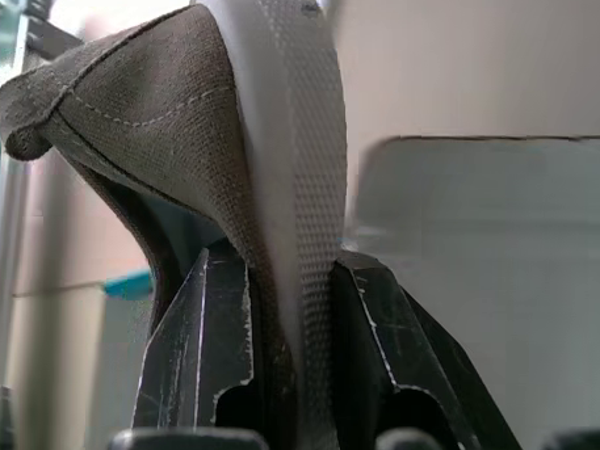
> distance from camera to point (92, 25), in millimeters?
595 millimeters
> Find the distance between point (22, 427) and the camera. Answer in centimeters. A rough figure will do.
43 centimeters
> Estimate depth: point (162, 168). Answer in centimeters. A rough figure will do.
9 centimeters
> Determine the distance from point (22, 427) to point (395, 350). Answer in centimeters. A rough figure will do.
47 centimeters
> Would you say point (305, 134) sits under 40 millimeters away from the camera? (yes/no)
no
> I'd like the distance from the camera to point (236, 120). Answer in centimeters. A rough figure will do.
8 centimeters
